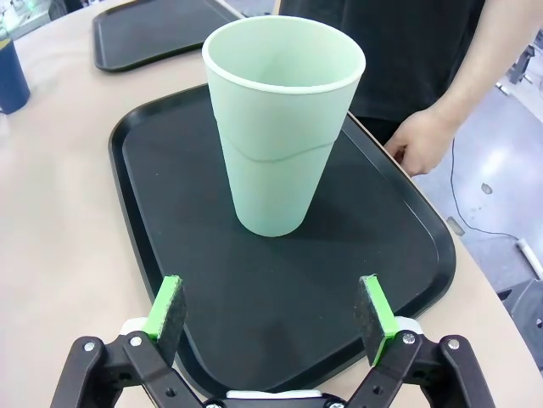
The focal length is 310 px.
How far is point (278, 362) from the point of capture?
0.707 feet

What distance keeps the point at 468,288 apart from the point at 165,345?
0.281 m

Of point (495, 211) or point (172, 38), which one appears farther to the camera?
point (495, 211)

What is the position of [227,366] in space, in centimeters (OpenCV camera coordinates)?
(-3.4, 11.8, 21.1)

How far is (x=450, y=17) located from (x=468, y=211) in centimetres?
114.8

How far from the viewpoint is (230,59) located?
175mm

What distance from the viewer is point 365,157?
1.070 feet

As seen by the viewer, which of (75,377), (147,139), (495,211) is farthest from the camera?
(495,211)

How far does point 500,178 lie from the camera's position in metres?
1.314

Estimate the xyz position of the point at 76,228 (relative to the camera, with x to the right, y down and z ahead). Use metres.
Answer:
(-0.198, 0.017, 0.268)

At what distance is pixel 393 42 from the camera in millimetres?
317

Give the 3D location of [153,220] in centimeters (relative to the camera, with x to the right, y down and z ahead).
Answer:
(-11.2, 0.9, 27.5)

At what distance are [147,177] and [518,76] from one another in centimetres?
298.5

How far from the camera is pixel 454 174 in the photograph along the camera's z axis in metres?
1.296

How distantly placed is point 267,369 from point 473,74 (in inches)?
15.95

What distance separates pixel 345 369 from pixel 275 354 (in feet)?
0.191

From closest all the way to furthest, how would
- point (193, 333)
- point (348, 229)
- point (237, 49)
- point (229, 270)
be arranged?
point (237, 49) → point (193, 333) → point (229, 270) → point (348, 229)

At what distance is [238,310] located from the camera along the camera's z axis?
0.774 feet

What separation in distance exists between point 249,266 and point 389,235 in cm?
13.4

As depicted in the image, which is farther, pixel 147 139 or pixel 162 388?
pixel 147 139

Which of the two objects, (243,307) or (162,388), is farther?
(243,307)

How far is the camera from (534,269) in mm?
1038

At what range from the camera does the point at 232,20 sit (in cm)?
49.3
